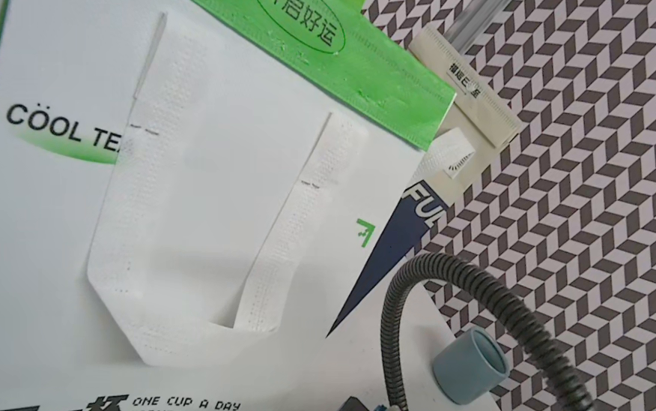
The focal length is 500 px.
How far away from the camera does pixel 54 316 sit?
8.02 inches

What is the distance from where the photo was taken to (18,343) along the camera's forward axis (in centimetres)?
20.0

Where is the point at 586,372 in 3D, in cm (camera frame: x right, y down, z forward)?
(37.7, 22.7, 68.9)

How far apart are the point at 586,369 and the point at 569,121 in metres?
0.341

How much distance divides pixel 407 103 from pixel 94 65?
14.9 centimetres

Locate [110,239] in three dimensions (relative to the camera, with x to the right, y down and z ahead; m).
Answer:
(-0.085, 0.015, 0.203)

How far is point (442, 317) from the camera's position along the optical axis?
836mm

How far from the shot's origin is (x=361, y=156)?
0.263 meters

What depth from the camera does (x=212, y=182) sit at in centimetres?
21.9

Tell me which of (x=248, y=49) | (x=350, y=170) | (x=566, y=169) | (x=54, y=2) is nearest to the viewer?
(x=54, y=2)

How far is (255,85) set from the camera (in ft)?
0.690

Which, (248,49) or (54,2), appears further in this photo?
(248,49)

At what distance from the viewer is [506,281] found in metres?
0.780

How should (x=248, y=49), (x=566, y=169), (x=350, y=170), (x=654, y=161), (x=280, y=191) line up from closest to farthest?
(x=248, y=49), (x=280, y=191), (x=350, y=170), (x=654, y=161), (x=566, y=169)

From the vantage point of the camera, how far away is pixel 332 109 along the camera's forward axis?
9.42 inches

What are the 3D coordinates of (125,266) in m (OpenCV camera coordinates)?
(-0.083, 0.026, 0.211)

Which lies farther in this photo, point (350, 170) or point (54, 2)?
point (350, 170)

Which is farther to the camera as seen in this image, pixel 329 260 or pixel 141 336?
pixel 329 260

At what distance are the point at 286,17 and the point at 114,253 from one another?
11.1 cm

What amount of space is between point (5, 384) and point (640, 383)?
0.731 m

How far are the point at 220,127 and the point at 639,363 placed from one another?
2.242ft

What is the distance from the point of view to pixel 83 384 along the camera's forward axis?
0.229 meters

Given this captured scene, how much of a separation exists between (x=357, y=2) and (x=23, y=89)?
23.9 cm
